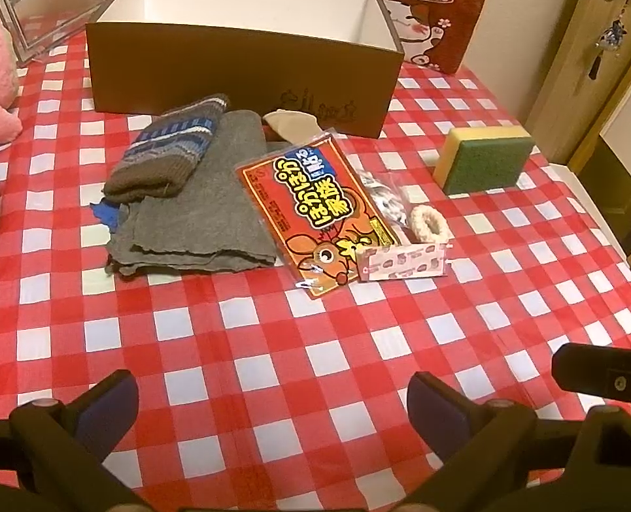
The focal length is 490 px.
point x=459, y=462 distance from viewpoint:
7.6 cm
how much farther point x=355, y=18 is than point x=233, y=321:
30.7 cm
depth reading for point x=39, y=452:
7.2 cm
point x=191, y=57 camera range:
48.0 cm
